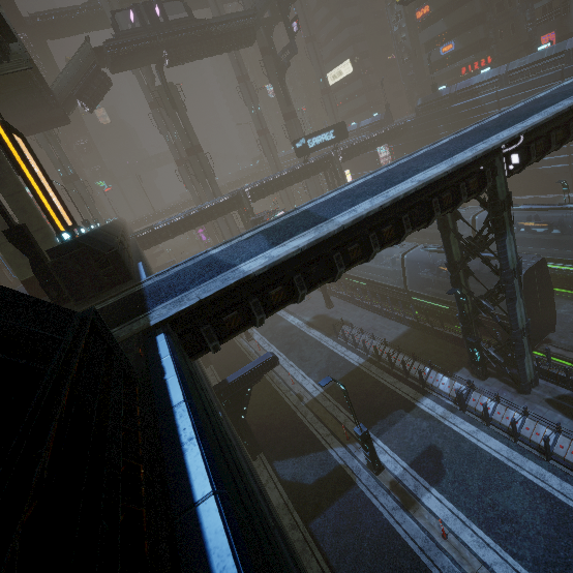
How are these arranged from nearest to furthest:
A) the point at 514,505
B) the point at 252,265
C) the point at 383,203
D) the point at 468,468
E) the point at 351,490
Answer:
1. the point at 252,265
2. the point at 383,203
3. the point at 514,505
4. the point at 468,468
5. the point at 351,490

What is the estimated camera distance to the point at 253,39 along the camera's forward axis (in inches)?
1587

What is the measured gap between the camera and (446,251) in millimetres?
15602

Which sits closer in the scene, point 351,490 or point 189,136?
point 351,490

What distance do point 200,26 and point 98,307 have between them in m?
40.0

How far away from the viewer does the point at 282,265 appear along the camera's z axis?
27.5ft

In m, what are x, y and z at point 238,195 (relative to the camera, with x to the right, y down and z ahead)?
(-5.50, -10.46, 37.44)

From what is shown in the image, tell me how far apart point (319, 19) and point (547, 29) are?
43.5 meters

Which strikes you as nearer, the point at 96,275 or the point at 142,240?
the point at 96,275

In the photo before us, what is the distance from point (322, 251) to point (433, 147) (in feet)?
28.7

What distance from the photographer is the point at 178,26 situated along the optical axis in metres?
35.3

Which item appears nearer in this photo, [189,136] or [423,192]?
[423,192]

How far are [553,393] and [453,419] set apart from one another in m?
4.60

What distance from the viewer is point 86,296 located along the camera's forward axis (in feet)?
36.4

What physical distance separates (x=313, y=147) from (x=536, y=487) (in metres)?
35.3

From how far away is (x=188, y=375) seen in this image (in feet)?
18.5

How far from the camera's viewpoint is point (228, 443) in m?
6.38

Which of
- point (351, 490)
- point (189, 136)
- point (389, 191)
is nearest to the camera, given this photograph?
point (389, 191)

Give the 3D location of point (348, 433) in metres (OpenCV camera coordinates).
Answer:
(3.23, 7.65, 17.74)

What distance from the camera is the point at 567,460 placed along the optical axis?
1268 cm

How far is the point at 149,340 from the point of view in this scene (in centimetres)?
633

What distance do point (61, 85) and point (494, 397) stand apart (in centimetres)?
4438

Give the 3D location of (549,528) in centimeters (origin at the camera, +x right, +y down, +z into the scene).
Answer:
(880, 803, 1145)
